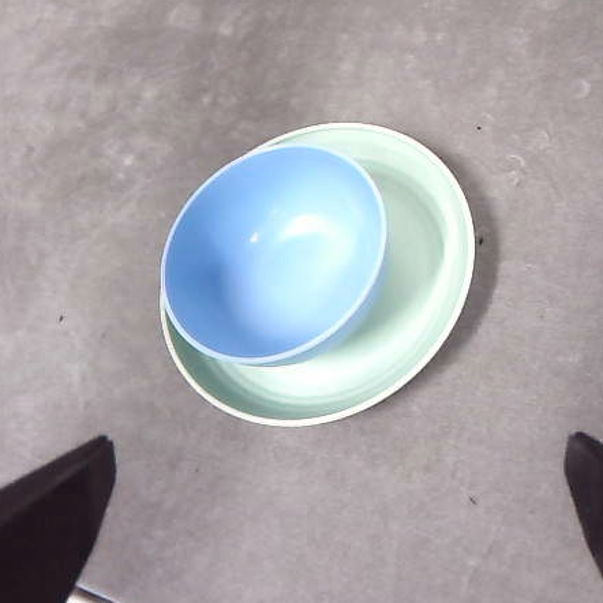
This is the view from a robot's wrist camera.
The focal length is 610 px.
Input: If we cropped this photo down to only its right half, would the part of the green plate at (430,247) still be in it?
Output: yes
Input: In a 1x2 grid whose cells are indexed by increasing x, which cell contains the green plate at (430,247), column 1 or column 0?
Output: column 1
